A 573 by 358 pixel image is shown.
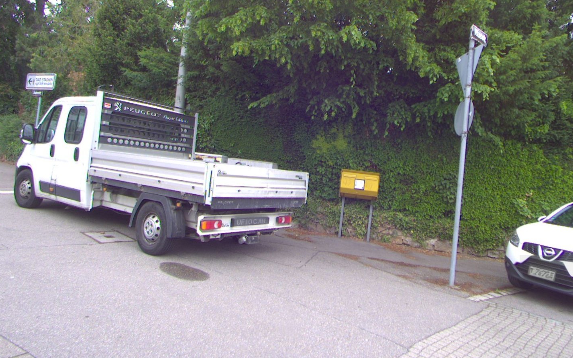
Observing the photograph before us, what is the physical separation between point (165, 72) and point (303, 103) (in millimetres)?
3857

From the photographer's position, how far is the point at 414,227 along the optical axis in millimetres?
8797

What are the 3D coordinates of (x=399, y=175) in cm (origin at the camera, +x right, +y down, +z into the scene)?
(255, -8, 875)

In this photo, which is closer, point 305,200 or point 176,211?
point 176,211

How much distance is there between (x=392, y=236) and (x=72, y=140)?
21.7 feet

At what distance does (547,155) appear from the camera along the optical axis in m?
8.64

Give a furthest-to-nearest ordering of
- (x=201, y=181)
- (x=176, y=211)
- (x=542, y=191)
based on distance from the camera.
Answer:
(x=542, y=191) → (x=176, y=211) → (x=201, y=181)

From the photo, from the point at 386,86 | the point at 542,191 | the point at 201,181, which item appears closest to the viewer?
the point at 201,181

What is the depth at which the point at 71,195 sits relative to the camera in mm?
6959

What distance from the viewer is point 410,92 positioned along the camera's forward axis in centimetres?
786

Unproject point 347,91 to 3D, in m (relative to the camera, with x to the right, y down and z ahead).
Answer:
(1.20, -1.66, 7.68)

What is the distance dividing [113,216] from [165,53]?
4489 millimetres

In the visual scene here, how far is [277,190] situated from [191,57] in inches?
224

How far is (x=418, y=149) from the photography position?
28.5 ft

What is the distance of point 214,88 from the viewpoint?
978cm

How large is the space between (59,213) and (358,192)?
235 inches

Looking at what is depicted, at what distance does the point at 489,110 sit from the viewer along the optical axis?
843 centimetres

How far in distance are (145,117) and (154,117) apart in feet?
0.53

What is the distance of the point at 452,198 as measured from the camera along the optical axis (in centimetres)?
854

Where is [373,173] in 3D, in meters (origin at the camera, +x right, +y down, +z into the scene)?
(1.89, -0.12, 8.42)

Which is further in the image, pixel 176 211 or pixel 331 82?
pixel 331 82

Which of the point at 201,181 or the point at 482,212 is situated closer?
the point at 201,181

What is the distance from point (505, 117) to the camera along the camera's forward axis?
26.2 ft
